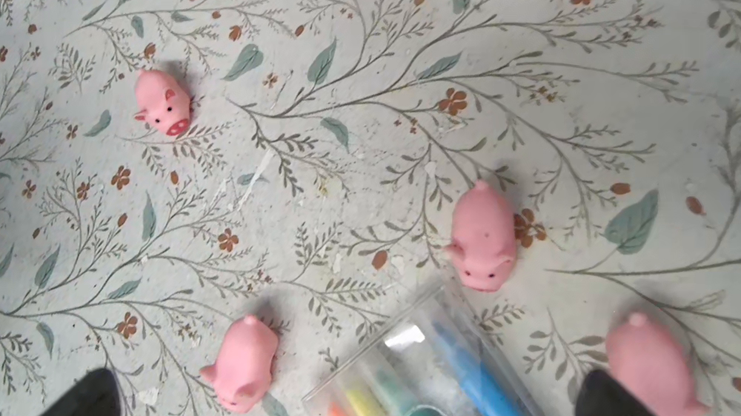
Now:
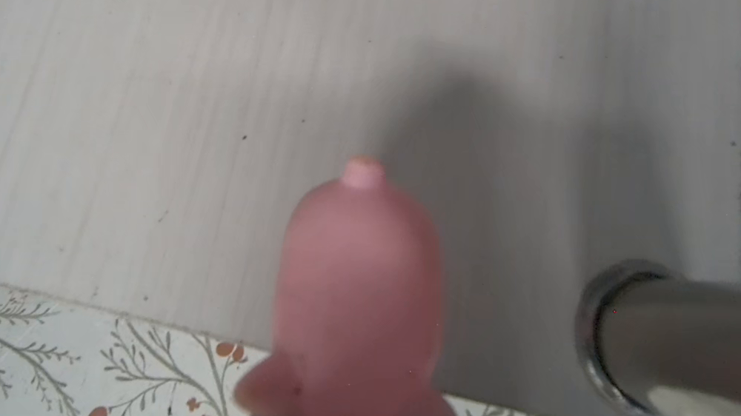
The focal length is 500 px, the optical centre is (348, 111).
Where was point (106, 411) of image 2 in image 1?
[304, 26]
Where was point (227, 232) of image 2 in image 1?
out of view
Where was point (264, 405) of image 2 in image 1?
moved
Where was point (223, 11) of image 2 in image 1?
out of view
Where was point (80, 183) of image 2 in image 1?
out of view
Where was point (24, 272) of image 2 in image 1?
out of view
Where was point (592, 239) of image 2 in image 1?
out of view
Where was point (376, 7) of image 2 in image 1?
out of view
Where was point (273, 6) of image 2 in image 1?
out of view
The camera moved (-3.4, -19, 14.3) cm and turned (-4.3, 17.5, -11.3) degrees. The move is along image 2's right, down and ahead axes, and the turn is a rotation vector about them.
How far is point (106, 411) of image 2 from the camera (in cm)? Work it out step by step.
Match in image 1: (304, 26)
Lens distortion: small, but non-square pixels can throw off triangulation
Depth by eye ≈ 17.0 cm
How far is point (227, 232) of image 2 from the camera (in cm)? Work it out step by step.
Match in image 1: out of view, so can't triangulate
Depth by eye ≈ 11.9 cm
